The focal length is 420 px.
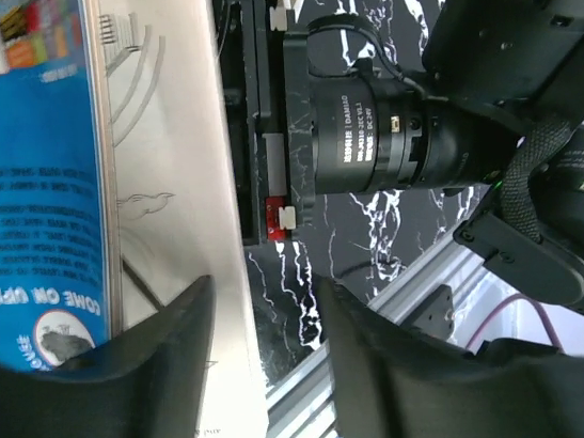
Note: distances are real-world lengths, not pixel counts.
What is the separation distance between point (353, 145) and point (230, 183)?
2.62 inches

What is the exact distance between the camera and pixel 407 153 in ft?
0.628

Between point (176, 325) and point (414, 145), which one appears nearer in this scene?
point (176, 325)

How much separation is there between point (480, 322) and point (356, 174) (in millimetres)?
474

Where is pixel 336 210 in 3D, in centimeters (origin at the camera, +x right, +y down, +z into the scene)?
(3.6, -0.6, 33.7)

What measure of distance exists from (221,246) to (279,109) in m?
0.062

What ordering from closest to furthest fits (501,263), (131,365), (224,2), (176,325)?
(131,365) → (176,325) → (224,2) → (501,263)

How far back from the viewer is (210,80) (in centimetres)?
13.3

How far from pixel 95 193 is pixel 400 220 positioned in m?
0.317

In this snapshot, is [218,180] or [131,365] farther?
[218,180]

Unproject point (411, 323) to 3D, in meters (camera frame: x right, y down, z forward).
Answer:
(0.122, 0.107, 0.428)

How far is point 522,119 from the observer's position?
6.75 inches

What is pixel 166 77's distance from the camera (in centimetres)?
13.3

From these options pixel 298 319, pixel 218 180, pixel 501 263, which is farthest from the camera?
pixel 298 319

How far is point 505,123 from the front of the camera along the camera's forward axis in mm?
174

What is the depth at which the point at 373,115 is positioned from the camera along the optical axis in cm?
18.5

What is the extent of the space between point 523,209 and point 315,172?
0.088 m

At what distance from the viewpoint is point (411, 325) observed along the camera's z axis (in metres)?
0.427

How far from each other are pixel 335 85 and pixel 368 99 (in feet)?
0.052

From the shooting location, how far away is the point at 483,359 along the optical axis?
14.23 inches

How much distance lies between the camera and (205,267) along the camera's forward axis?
146 mm

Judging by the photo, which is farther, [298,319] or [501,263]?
[298,319]

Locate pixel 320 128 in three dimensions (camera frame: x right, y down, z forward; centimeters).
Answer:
(1.2, -3.8, 18.0)
